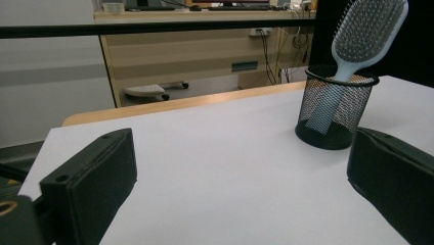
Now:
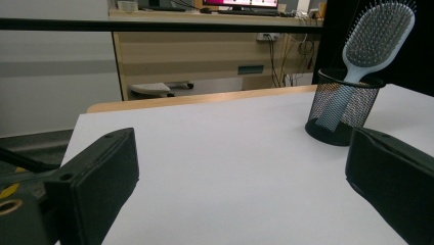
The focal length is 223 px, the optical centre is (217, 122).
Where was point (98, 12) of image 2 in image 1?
[83, 16]
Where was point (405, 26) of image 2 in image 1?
[398, 14]
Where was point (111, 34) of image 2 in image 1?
[98, 37]
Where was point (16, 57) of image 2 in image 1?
[1, 66]
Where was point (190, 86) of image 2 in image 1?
[185, 86]
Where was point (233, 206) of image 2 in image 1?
[211, 231]
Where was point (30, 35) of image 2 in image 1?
[13, 42]
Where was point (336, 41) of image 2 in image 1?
[330, 33]
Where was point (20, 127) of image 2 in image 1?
[11, 137]
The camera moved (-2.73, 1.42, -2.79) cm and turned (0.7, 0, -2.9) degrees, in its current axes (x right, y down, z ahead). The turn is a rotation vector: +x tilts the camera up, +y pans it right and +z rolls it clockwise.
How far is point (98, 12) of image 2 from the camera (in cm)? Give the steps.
Same point in image 1: (83, 16)
Lens distortion: small
Without the rotation = (83, 16) rotated by (-0.7, 0, 2.9) degrees = (89, 13)
Parallax in x = 89 - 98 = -9 px, too small to triangulate
Depth by eye ≈ 112.3 cm
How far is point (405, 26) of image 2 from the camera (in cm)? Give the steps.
Same point in image 1: (398, 14)
Lens distortion: small
Without the rotation = (398, 14) rotated by (-0.7, 0, 2.9) degrees = (402, 27)
Parallax in x = 402 - 405 = -3 px, too small to triangulate
Depth by eye ≈ 28.7 cm
